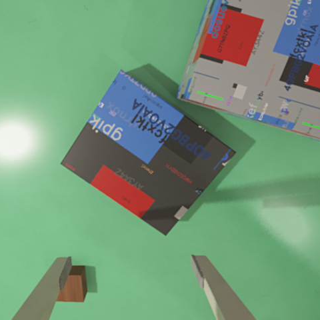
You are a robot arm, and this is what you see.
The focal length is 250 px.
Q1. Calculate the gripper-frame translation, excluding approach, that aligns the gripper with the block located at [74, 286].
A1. 5.3 cm to the left; 7.4 cm down.

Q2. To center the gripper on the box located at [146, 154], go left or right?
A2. Right.

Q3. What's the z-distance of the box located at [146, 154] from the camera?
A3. 19.5 cm.

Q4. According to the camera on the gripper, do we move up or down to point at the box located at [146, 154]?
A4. Up.

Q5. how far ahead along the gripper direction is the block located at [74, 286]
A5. 7.4 cm.

